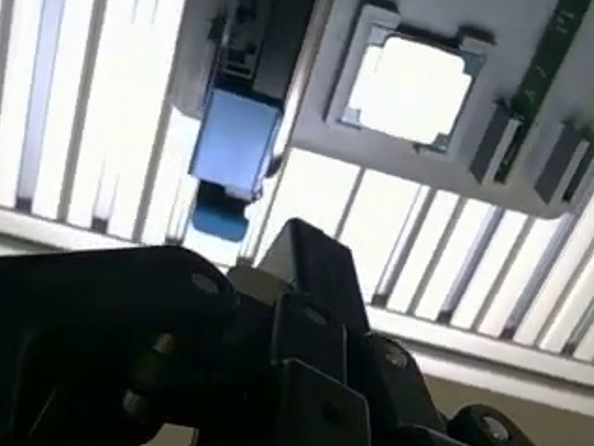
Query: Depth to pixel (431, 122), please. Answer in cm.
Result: 34.8
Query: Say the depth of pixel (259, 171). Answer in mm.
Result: 210
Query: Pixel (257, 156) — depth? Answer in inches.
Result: 8.2
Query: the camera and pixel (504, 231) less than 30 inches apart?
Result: Yes.
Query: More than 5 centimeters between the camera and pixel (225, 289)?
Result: Yes.
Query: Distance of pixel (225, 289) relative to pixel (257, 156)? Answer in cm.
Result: 10.0
